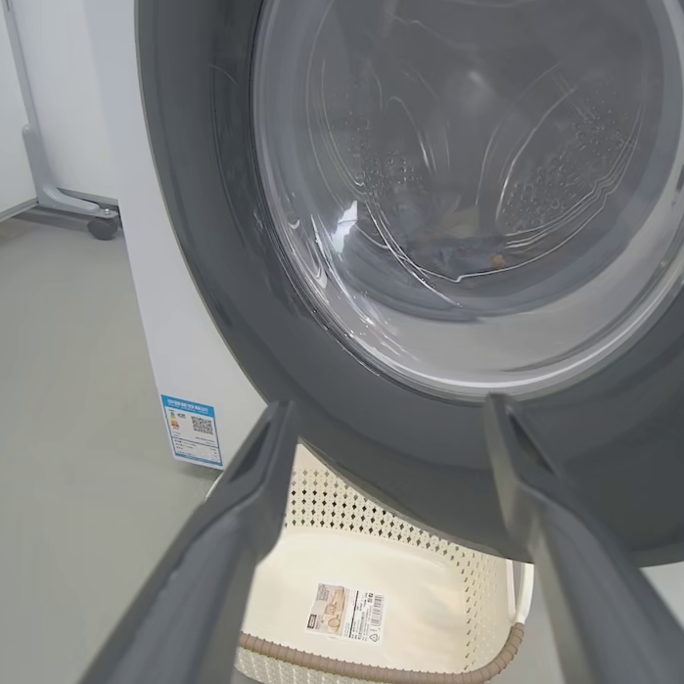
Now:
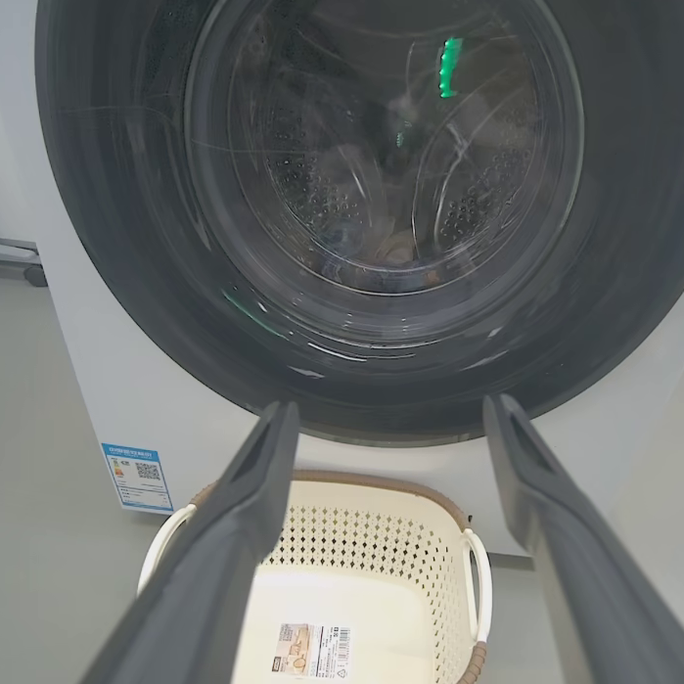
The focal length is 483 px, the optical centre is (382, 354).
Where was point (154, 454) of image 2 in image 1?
[209, 409]
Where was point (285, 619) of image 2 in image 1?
[321, 580]
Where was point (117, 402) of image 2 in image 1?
[180, 357]
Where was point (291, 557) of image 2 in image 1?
[331, 521]
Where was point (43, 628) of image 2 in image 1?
[97, 563]
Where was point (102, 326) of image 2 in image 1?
[172, 281]
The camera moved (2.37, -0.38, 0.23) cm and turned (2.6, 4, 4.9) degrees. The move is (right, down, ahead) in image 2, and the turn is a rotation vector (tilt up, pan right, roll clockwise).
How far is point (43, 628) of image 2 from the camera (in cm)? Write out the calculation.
Same point in image 1: (97, 563)
Lens distortion: too large to triangulate
Depth by eye ≈ 44.3 cm
